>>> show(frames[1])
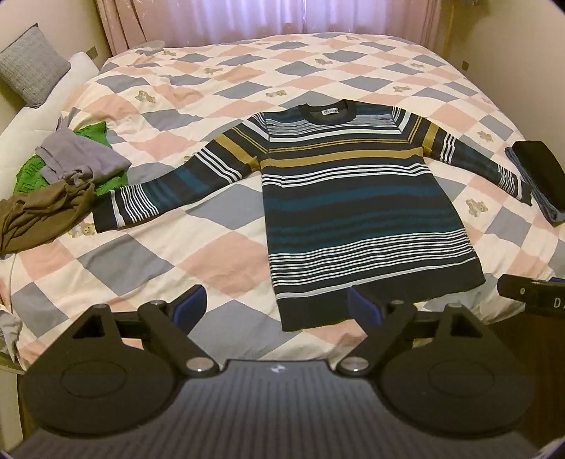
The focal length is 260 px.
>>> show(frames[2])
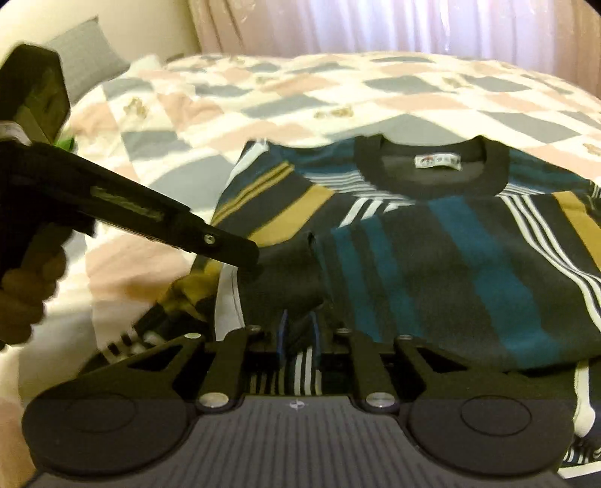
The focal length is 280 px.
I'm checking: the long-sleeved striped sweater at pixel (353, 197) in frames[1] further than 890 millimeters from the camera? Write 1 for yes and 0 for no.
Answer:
0
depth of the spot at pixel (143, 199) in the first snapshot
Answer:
around 567 millimeters
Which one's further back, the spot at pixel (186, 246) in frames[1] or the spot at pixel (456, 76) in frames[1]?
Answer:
the spot at pixel (456, 76) in frames[1]
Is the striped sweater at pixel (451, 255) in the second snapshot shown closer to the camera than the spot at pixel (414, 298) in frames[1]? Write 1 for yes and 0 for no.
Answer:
1
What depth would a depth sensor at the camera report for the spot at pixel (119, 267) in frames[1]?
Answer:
around 473 millimeters
